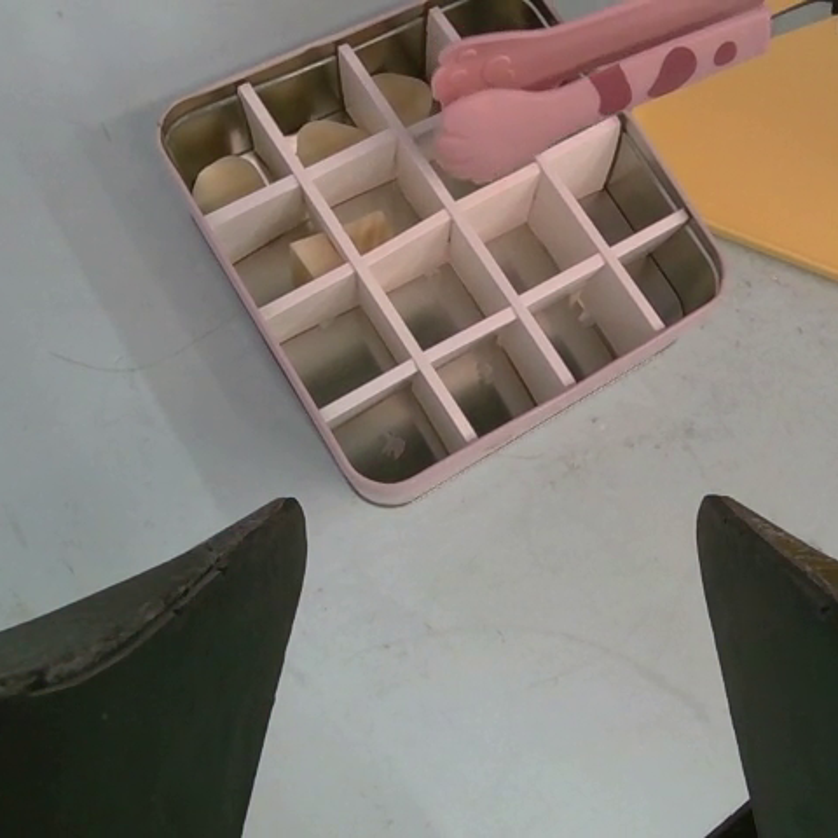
L/R of the yellow tray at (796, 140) w.r.t. gripper: Right.
the yellow tray depth along approach from the jaw tips: 30 cm.
